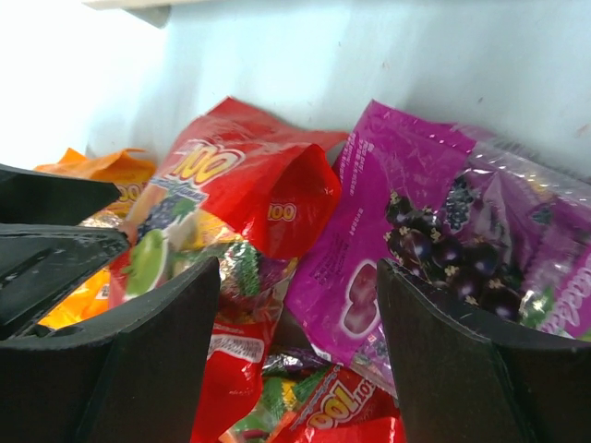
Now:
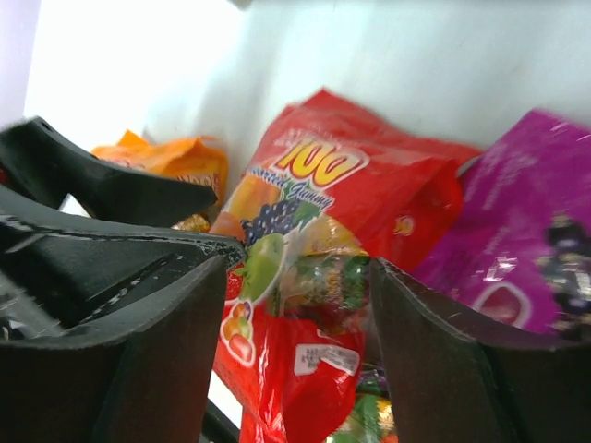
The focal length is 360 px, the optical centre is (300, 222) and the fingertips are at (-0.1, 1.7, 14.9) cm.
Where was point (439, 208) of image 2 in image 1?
[322, 195]
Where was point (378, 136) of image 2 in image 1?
[269, 135]
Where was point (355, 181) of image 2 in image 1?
[228, 176]
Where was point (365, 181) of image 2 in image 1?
[236, 175]
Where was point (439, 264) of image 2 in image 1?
[325, 249]
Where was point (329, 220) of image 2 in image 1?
[203, 213]
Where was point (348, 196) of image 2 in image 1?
[221, 190]
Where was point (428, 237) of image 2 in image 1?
[314, 223]
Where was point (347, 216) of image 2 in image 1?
[219, 208]
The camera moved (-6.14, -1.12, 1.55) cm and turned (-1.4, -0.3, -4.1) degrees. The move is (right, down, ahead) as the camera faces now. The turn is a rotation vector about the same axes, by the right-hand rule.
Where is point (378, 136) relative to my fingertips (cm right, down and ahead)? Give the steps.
Match in image 1: (269, 135)
Lens distortion: small
With the camera's turn undone = (269, 135) rotated by (1.4, 0.3, 4.1) degrees = (277, 124)
Shift in x = 277 - 378 = -101 px
Pixels from centre = 277 - 300 = -23 px
Depth = (focal length * move right - pixels from centre * move ahead) / shift = (360 * (-6.14) - (-23) * 1.55) / (-101) = (-2210.4 - (-35.65)) / (-101) = -2174.75 / (-101) = 21.5 cm
Right of the camera = (x - centre x) * depth / focal length = (378 - 300) * 21.5 / 360 = 4.7 cm
Down from the camera = (y - centre y) * depth / focal length = (136 - 222) * 21.5 / 360 = -5.1 cm
From the fingertips = (right, down, depth) - fingertips = (4.7, -5.1, 21.5) - (-0.1, 1.7, 14.9) = (4.8, -6.8, 6.6) cm
Would closing now pinch that exact spot? no
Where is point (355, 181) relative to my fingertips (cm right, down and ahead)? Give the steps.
Match in image 1: (228, 176)
Lens distortion: small
With the camera's turn undone = (228, 176) rotated by (1.4, 0.3, 4.1) degrees = (233, 162)
Shift in x = 233 - 355 = -122 px
Pixels from centre = 233 - 300 = -67 px
Depth = (focal length * move right - pixels from centre * move ahead) / shift = (360 * (-6.14) - (-67) * 1.55) / (-122) = (-2210.4 - (-103.85)) / (-122) = -2106.55 / (-122) = 17.3 cm
Right of the camera = (x - centre x) * depth / focal length = (355 - 300) * 17.3 / 360 = 2.6 cm
Down from the camera = (y - centre y) * depth / focal length = (181 - 222) * 17.3 / 360 = -2.0 cm
From the fingertips = (right, down, depth) - fingertips = (2.6, -2.0, 17.3) - (-0.1, 1.7, 14.9) = (2.7, -3.7, 2.4) cm
Would closing now pinch that exact spot? no
